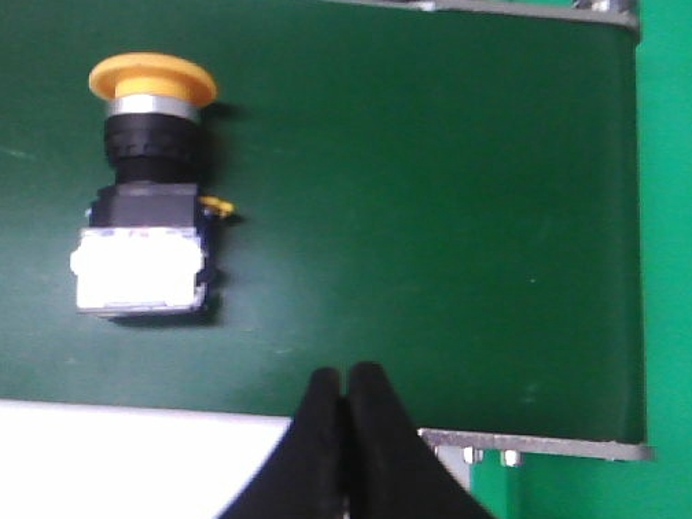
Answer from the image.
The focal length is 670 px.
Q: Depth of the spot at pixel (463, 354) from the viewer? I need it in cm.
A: I'd estimate 22.4 cm.
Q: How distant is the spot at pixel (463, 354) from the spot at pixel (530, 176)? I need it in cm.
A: About 6.8 cm apart.
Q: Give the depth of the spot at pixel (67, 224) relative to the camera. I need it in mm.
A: 225 mm from the camera.
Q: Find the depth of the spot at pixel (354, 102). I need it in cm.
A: I'd say 24.2 cm.
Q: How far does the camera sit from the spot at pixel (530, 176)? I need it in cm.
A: About 24.0 cm from the camera.
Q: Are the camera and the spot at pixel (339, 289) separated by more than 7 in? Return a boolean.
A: true
